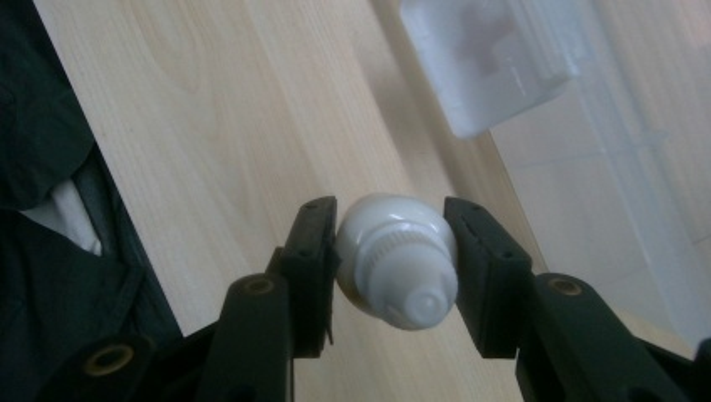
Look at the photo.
<question>How far does the small white bottle lie from the point of view of this shot in cm? Answer in JSON.</question>
<answer>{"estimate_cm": 7.8}</answer>
<question>Would the small white bottle make it through a 6.1 cm-wide passage? Answer in JSON.</question>
<answer>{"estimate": true}</answer>
